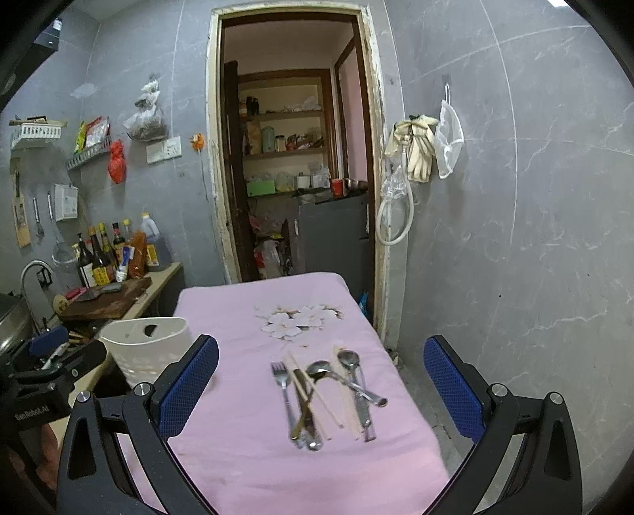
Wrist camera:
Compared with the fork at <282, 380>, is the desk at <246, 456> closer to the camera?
yes
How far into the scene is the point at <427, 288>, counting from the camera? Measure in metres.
0.987 m
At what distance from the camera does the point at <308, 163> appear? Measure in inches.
87.5 in
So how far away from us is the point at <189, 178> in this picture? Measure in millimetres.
865 mm
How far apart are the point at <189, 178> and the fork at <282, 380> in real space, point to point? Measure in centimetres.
88.7 cm
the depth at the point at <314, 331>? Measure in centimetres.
50.0 cm
